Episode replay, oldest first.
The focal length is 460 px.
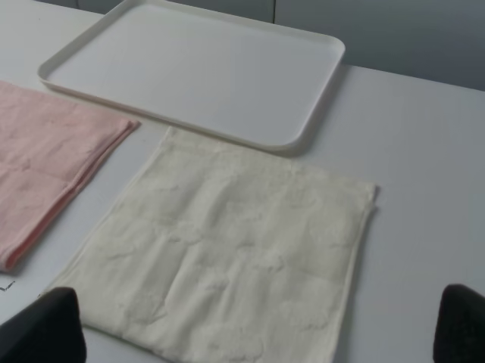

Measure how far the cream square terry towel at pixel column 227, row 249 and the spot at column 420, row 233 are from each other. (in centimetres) 18.7 cm
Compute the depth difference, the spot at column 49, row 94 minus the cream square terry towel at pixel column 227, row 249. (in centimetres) 14.3 cm
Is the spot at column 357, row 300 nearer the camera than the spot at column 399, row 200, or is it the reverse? The spot at column 357, row 300
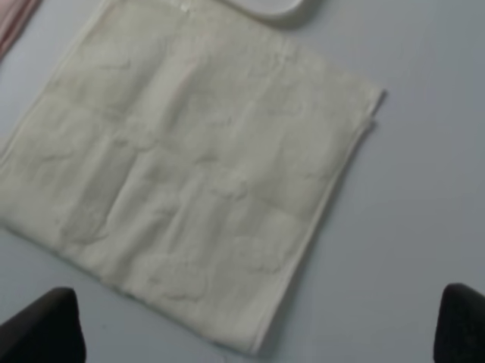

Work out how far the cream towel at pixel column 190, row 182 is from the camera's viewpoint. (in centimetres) 38.3 cm
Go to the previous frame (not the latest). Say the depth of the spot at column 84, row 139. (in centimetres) 52.7 cm
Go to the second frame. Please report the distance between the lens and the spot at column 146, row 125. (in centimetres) 38.9 cm
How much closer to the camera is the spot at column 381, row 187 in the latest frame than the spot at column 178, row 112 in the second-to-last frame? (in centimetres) 16.8 cm
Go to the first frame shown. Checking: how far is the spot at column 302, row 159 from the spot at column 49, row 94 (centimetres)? 32.4 cm
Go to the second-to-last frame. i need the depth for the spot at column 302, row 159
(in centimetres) 51.3 cm
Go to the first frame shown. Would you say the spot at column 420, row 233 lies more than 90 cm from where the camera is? Nope
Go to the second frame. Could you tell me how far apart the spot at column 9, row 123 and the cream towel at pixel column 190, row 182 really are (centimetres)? 15.5 cm
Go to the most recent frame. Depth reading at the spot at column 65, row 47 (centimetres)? 39.5 cm
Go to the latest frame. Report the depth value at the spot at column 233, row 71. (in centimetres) 40.2 cm
